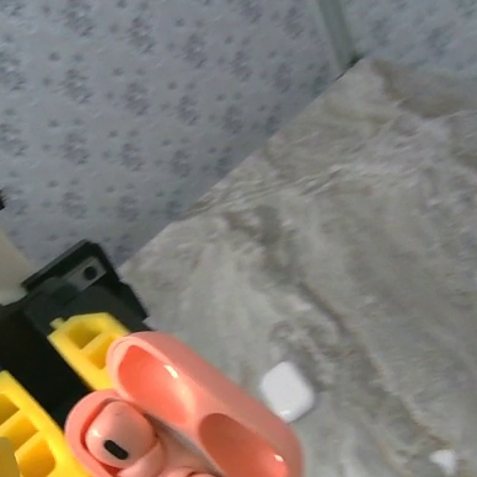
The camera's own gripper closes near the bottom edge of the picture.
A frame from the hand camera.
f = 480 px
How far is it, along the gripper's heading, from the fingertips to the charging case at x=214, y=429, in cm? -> Looks like 2.1 centimeters.
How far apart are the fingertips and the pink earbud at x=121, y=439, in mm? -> roughly 40 millimeters
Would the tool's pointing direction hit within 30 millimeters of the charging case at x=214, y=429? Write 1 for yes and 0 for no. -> 1
